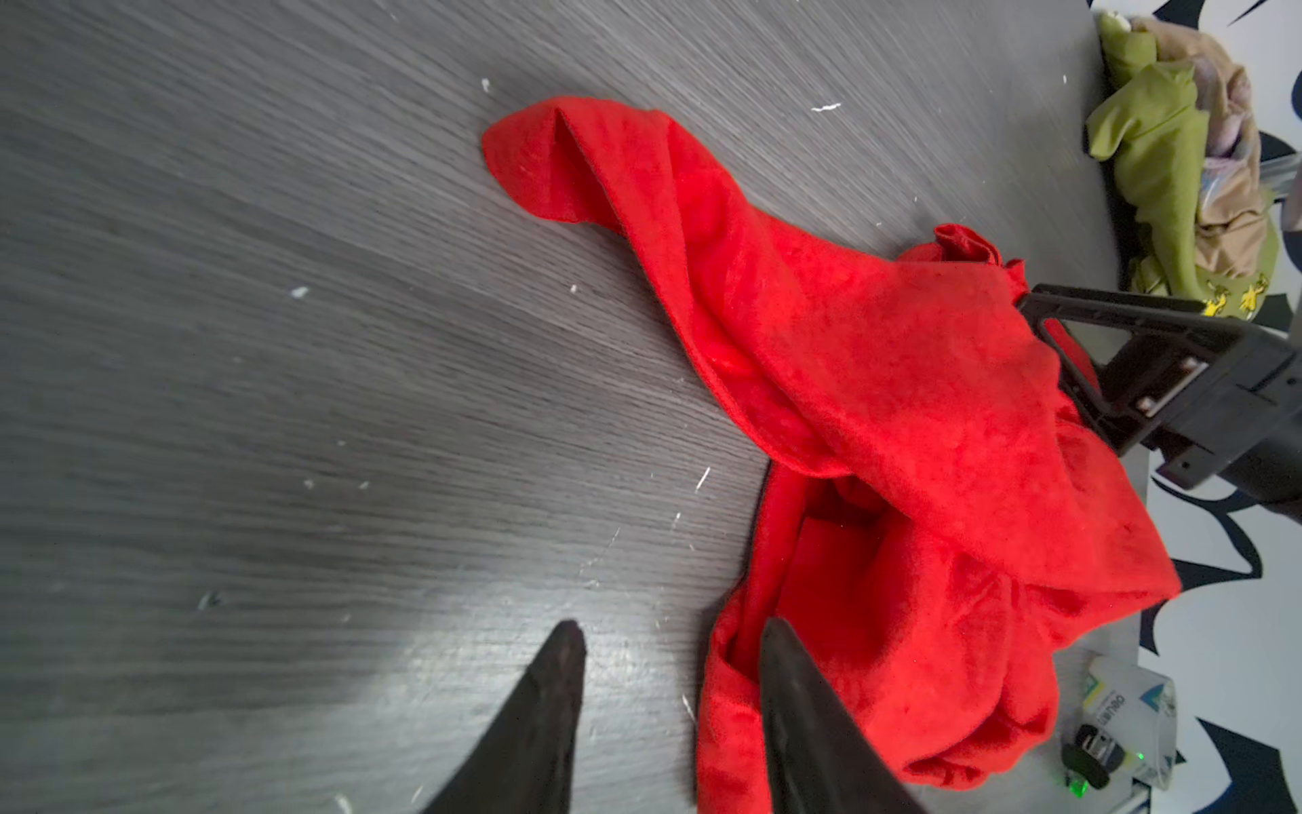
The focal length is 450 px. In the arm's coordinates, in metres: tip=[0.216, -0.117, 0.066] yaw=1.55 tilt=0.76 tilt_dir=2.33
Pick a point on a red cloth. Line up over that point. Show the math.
Red cloth: at (956, 535)
Spot straight below the gripper: (556, 572)
Error right in the picture ≈ 0.119 m
Error up in the picture ≈ 0.006 m
Picture right, in the arm's axes = (cos(yaw), sin(yaw)) = (cos(1.55), sin(1.55)) = (0.021, 1.000)
Picture up, in the arm's axes = (-sin(yaw), cos(yaw)) = (-1.000, 0.021)
Move = error right * picture right + error up * picture up = 0.119 * (0.021, 1.000) + 0.006 * (-1.000, 0.021) = (-0.004, 0.119) m
Target = tip + move = (0.216, -0.117) + (-0.004, 0.119) = (0.212, 0.002) m
Distance to move = sqrt((-0.004)^2 + 0.119^2) = 0.119 m
Lined up to begin with (within 0.02 m)? 0.119 >= 0.02, so no
